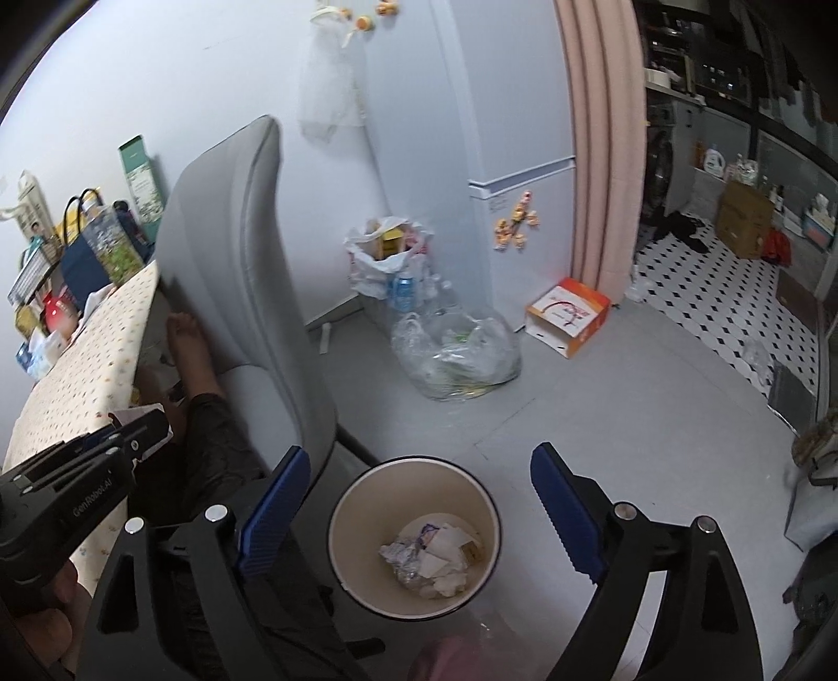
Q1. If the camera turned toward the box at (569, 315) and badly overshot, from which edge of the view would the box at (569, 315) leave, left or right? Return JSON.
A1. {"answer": "left"}

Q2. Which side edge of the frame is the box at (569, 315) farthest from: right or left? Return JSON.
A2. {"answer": "left"}

